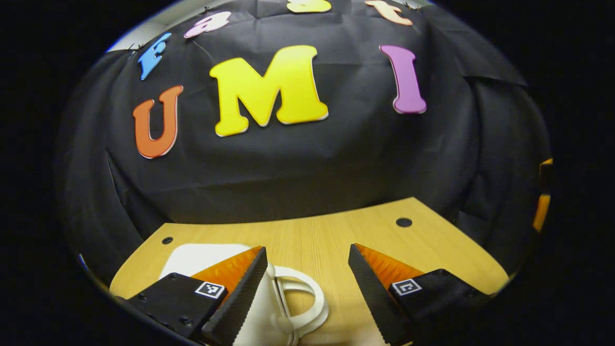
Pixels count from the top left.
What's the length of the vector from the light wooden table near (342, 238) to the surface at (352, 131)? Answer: 34.1 cm
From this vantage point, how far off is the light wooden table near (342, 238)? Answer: 41.3 cm
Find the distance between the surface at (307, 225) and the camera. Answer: 50.0 cm
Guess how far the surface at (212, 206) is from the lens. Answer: 52.0 cm
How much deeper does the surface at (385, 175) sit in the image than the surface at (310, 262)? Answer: 17.6 cm
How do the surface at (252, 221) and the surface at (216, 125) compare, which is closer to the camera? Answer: the surface at (216, 125)
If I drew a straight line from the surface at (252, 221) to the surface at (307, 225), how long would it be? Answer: 20.2 cm
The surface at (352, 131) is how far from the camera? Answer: 46.1 cm
